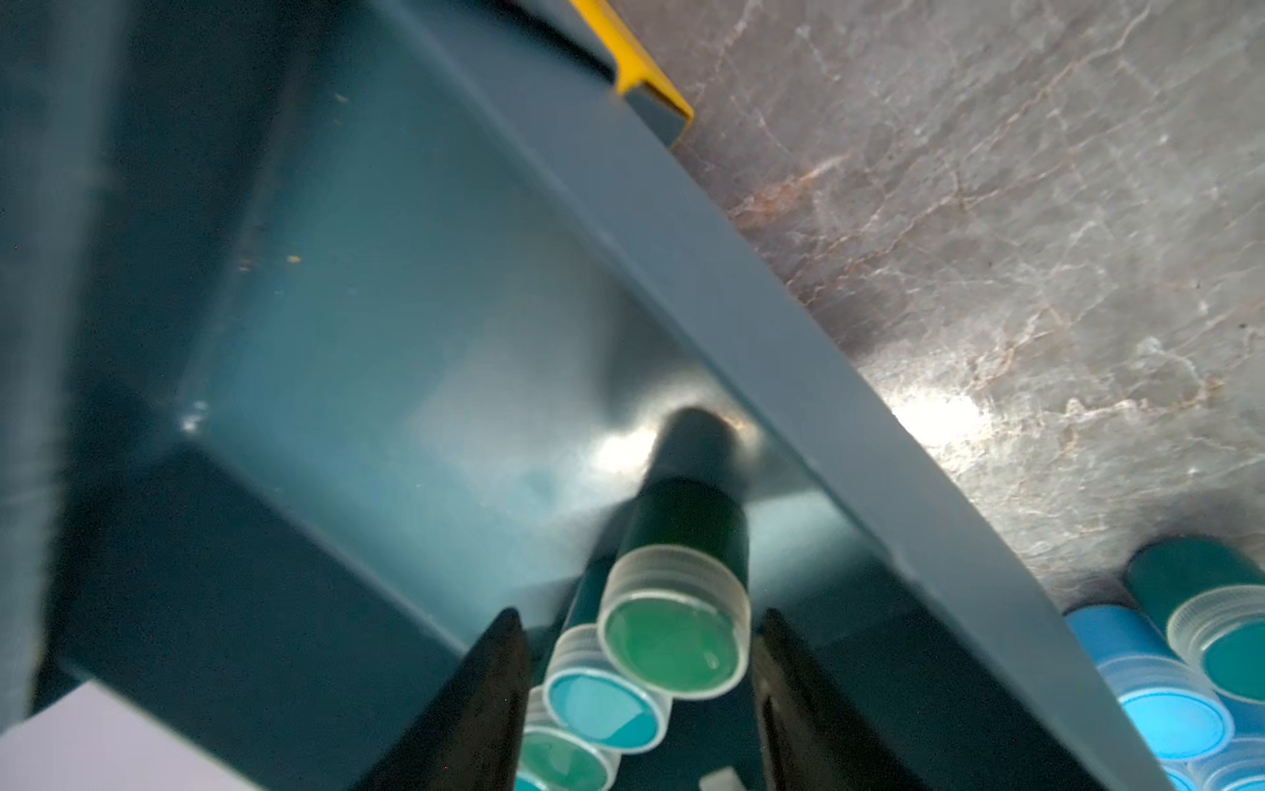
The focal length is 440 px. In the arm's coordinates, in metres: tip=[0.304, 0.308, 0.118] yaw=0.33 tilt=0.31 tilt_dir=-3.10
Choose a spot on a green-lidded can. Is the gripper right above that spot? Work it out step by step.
Green-lidded can: at (675, 644)
Spot straight below the gripper: (642, 623)
Error right in the picture ≈ 0.008 m
Error up in the picture ≈ -0.004 m
Picture right, in the arm's axes = (cos(yaw), sin(yaw)) = (cos(0.33), sin(0.33)) = (0.946, 0.324)
Picture up, in the arm's axes = (-sin(yaw), cos(yaw)) = (-0.324, 0.946)
Move = error right * picture right + error up * picture up = 0.008 * (0.946, 0.324) + (-0.004) * (-0.324, 0.946) = (0.009, -0.001) m
Goal = tip + move = (0.304, 0.308) + (0.009, -0.001) = (0.313, 0.307) m
Distance to move = sqrt(0.009^2 + (-0.001)^2) = 0.009 m
Lined up (within 0.02 m)? 0.009 < 0.02, so yes
